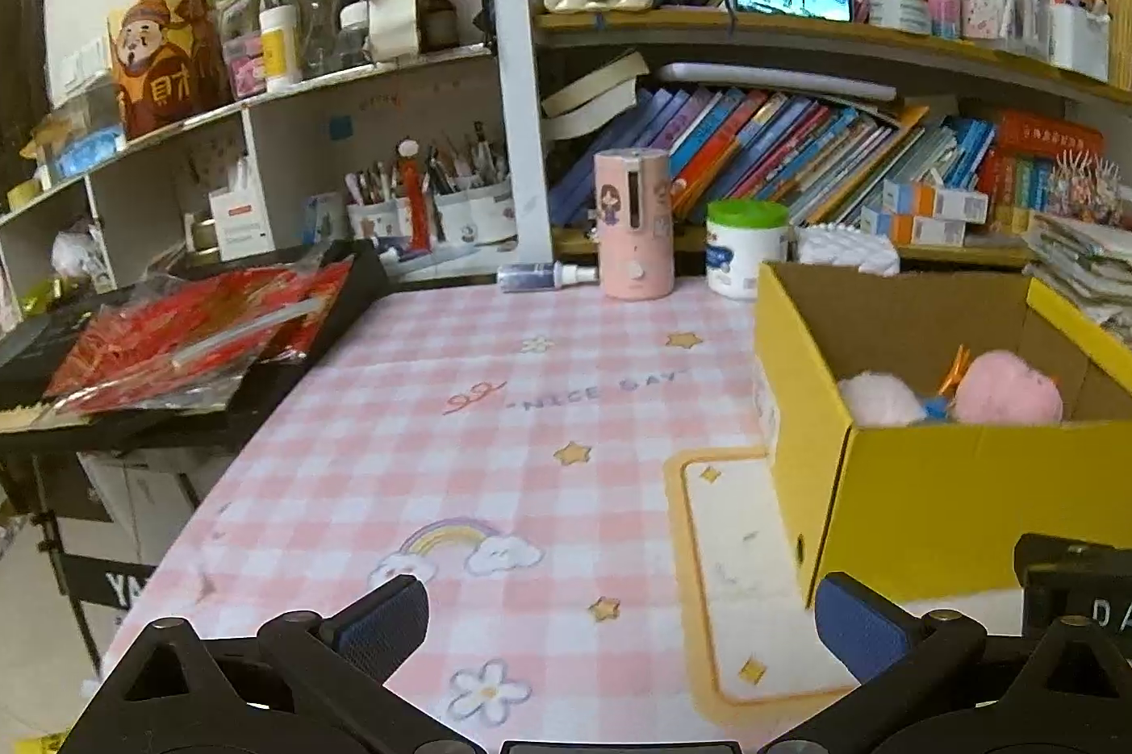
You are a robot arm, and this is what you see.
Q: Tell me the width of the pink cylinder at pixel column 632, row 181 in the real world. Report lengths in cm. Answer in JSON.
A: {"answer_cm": 8.3}
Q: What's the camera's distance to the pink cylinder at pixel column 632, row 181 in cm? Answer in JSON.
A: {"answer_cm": 58.7}
